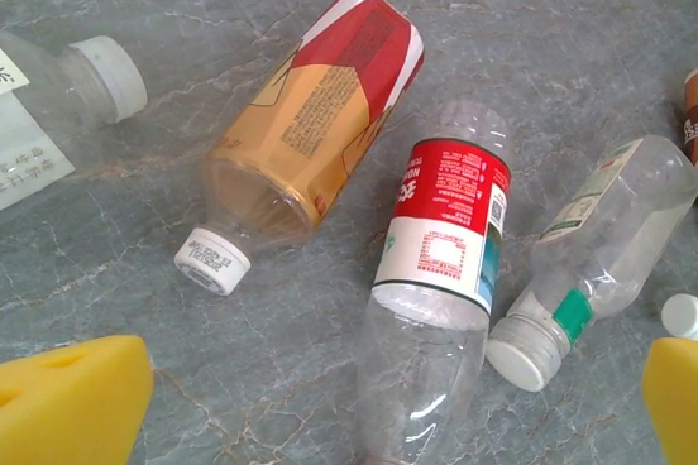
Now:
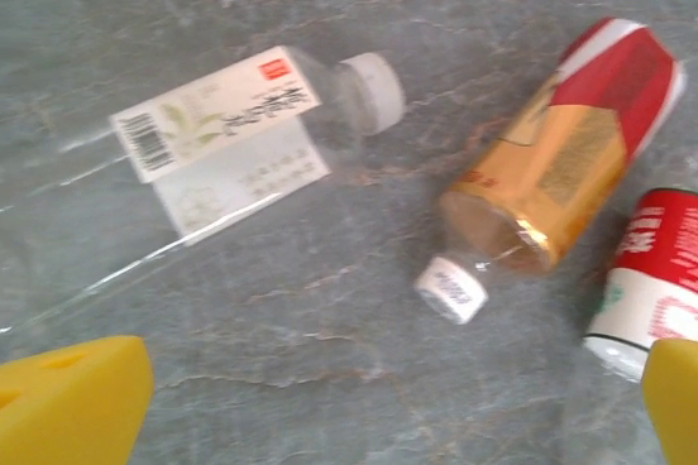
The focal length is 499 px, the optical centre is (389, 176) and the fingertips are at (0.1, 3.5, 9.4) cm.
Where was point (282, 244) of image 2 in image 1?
[19, 250]
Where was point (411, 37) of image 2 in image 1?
[166, 30]
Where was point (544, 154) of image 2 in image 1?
[287, 111]
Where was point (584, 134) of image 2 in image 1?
[326, 90]
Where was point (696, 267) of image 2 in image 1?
[452, 201]
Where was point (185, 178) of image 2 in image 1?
out of view
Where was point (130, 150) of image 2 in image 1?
out of view
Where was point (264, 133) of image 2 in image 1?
out of view
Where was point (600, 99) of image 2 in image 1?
[338, 58]
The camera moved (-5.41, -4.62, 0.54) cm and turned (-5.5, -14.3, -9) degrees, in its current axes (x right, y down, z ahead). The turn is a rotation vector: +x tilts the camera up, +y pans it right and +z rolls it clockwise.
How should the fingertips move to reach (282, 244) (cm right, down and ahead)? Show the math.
In image 1: (19, 250)
Lens distortion: small
Corrected for the turn = (19, 250) rotated by (5.5, 14.3, 9) degrees = (183, 153)
Disparity in x = 183 − 282 = -99 px
Pixels from centre = 183 − 389 = -206 px
Depth = (focal length × move right − pixels from centre × move ahead) ÷ disparity = (499 × (-5.41) − (-206) × 0.54) ÷ (-99) = (-2699.59 − (-111.24)) ÷ (-99) = -2588.35 ÷ (-99) = 26.1 cm
Right of the camera = (x − centre x) × depth ÷ focal length = (282 − 389) × 26.1 ÷ 499 = -5.6 cm
Down from the camera = (y − centre y) × depth ÷ focal length = (244 − 176) × 26.1 ÷ 499 = 3.6 cm
From the fingertips = (right, down, depth) − fingertips = (-5.6, 3.6, 26.1) − (0.1, 3.5, 9.4) = (-5.7, 0.1, 16.7) cm
If I closed now, would that point be between the fingertips? no
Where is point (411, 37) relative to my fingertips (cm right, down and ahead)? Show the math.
In image 1: (166, 30)
Lens distortion: small
Corrected for the turn = (166, 30) rotated by (5.5, 14.3, 9) degrees = (325, -34)
Disparity in x = 325 − 411 = -86 px
Pixels from centre = 325 − 389 = -64 px
Depth = (focal length × move right − pixels from centre × move ahead) ÷ disparity = (499 × (-5.41) − (-64) × 0.54) ÷ (-86) = (-2699.59 − (-34.56)) ÷ (-86) = -2665.03 ÷ (-86) = 31.0 cm
Right of the camera = (x − centre x) × depth ÷ focal length = (411 − 389) × 31.0 ÷ 499 = 1.4 cm
Down from the camera = (y − centre y) × depth ÷ focal length = (37 − 176) × 31.0 ÷ 499 = -8.6 cm
From the fingertips = (right, down, depth) − fingertips = (1.4, -8.6, 31.0) − (0.1, 3.5, 9.4) = (1.3, -12.1, 21.6) cm
If I closed now, would that point be between the fingertips? no
